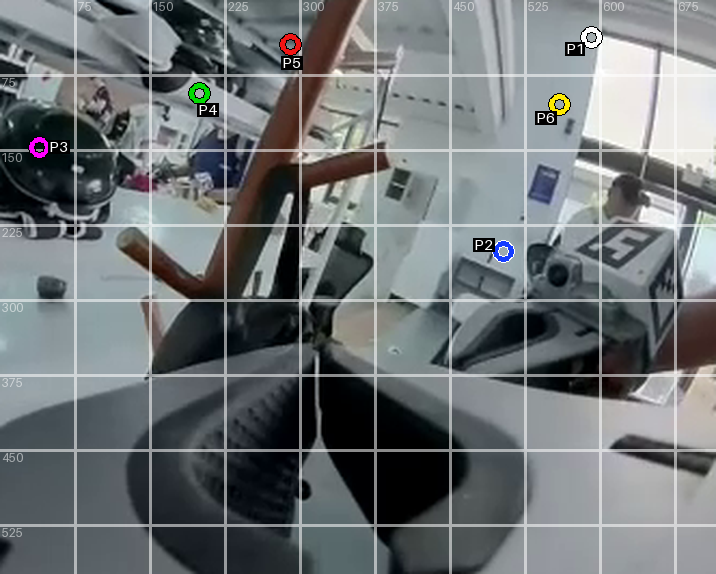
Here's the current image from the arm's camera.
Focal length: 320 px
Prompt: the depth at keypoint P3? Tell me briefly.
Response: 0.48 m or so.

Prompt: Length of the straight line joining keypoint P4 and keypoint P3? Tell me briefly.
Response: It's about 0.40 m.

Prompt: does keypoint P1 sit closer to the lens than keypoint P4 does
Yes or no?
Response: no

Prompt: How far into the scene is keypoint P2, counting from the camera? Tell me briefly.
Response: Looks like 4.42 m.

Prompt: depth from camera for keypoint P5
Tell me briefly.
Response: 1.26 m from the camera.

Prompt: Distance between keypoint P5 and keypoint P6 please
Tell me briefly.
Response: Roughly 4.37 m.

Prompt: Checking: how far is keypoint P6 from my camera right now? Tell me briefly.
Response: Estimated at 3.84 m.

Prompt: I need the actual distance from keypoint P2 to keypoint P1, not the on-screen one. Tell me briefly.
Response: About 3.58 m apart.

